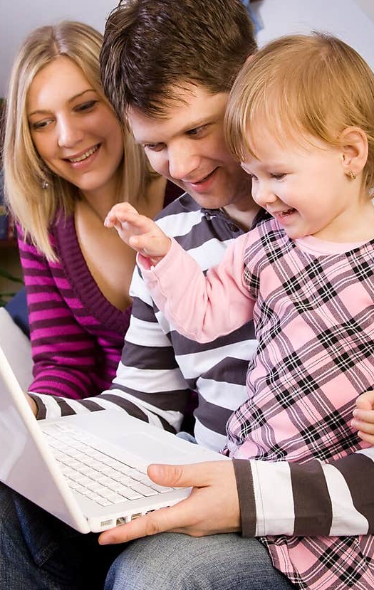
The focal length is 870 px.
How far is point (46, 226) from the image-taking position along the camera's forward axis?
1704mm

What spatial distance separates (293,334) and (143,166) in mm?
692

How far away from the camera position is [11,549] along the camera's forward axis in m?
1.11

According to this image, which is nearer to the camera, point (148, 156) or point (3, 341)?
point (148, 156)

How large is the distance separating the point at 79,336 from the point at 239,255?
25.5 inches

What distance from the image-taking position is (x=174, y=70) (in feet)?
3.85

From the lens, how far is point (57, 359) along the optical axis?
1.70m

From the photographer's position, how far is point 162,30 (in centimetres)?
119

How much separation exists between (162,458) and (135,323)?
1.28ft

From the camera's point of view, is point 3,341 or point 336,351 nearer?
point 336,351

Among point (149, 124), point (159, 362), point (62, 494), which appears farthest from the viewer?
point (159, 362)

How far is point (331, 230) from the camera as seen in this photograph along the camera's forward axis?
1080 mm

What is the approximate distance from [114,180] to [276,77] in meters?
0.71

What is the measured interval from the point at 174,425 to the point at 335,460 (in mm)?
491

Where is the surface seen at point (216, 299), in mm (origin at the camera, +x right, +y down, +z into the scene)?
(39, 7, 1157)

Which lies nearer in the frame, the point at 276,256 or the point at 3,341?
the point at 276,256

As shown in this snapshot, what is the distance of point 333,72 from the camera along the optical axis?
103 centimetres

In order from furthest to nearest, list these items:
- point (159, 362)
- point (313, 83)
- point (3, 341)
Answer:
point (3, 341) → point (159, 362) → point (313, 83)

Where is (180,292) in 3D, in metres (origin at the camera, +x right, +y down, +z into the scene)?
(-0.01, 0.00, 1.11)

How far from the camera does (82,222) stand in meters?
1.73

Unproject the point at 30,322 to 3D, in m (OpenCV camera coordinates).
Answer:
(-0.32, 0.05, 1.76)

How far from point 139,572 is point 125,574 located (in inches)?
0.9

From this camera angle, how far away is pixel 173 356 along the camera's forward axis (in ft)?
4.78
